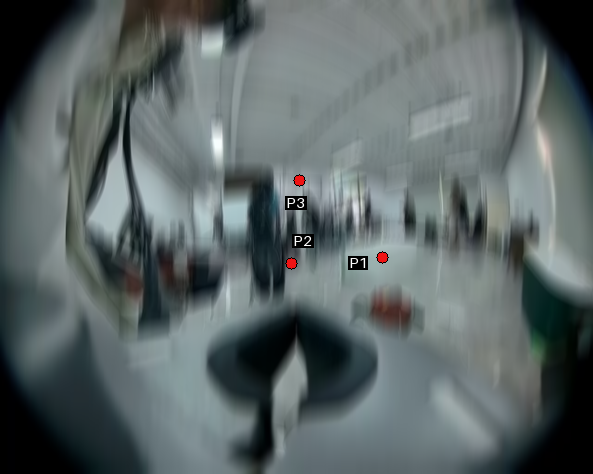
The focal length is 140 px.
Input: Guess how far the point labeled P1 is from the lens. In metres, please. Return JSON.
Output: {"value_m": 1.82}
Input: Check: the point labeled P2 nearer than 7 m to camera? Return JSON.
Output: {"value": true}
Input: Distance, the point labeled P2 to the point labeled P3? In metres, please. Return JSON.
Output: {"value_m": 2.79}
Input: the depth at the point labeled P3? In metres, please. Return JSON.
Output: {"value_m": 4.48}
